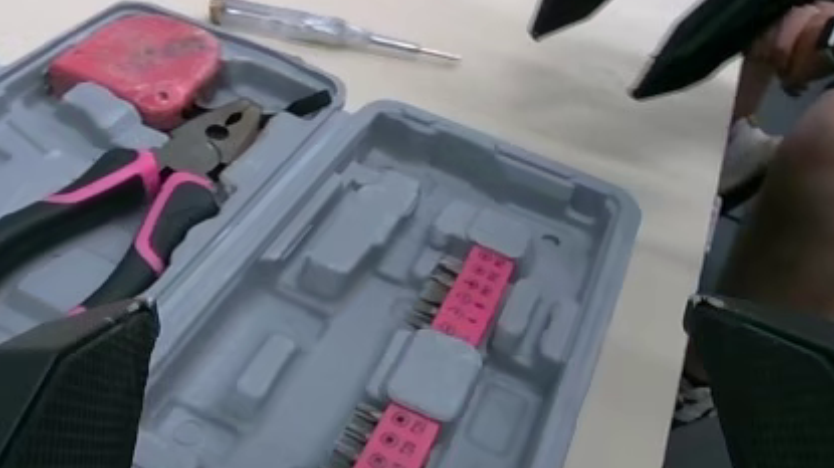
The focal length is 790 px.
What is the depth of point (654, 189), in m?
0.33
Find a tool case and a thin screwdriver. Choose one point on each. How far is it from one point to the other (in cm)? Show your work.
Tool case: at (288, 296), depth ≈ 25.0 cm
Thin screwdriver: at (270, 21), depth ≈ 38.1 cm
Difference in the image plane ≈ 12.8 cm
Depth difference = 38.1 - 25.0 = 13.1 cm
Distance = √(difference in the image plane² + depth difference²) = √(12.8² + 13.1²) = 18.3 cm
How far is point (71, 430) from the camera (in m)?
0.07
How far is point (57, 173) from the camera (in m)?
0.28
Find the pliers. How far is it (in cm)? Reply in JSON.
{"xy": [171, 177], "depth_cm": 27.6}
